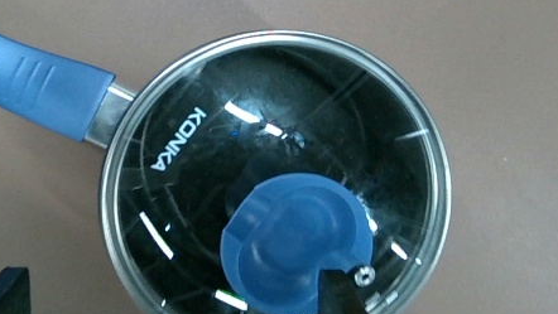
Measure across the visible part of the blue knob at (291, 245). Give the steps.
Real span ≈ 6.1 cm
Opposite edges: (236, 293), (351, 193)
Span in the image = √((351 - 236)² + (293 - 193)²) = 152 px
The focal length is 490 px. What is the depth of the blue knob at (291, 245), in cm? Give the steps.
Distance from the camera = focal length · real span / span in the image = 490 · 6.1 / 152 = 19.7 cm
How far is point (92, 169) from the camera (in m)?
0.323
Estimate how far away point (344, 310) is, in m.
0.123
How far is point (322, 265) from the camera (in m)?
0.202
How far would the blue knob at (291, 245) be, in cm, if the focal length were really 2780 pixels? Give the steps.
Distance from the camera = focal length · real span / span in the image = 2780 · 6.1 / 152 = 111.6 cm
